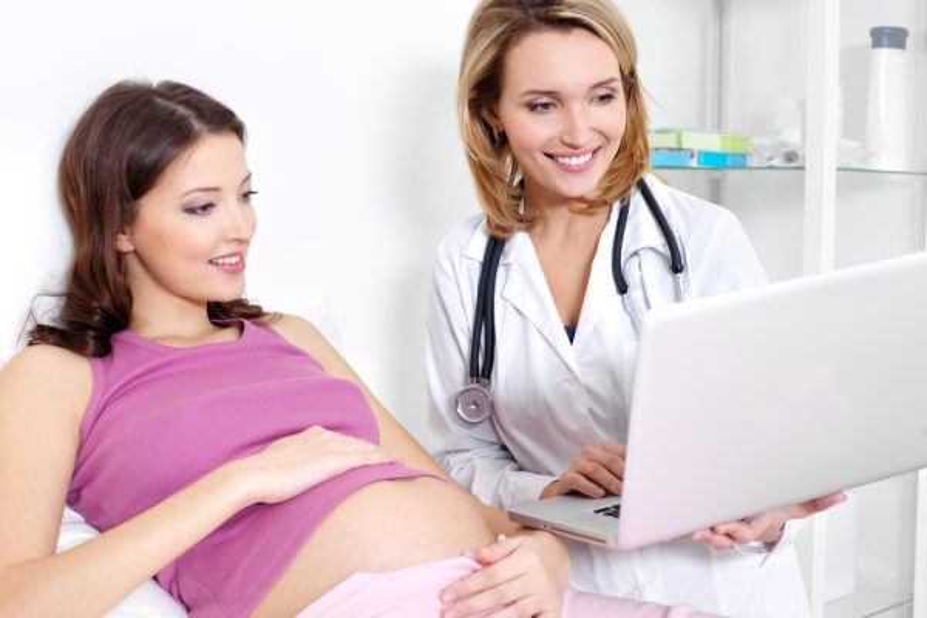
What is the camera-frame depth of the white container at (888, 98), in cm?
229.5
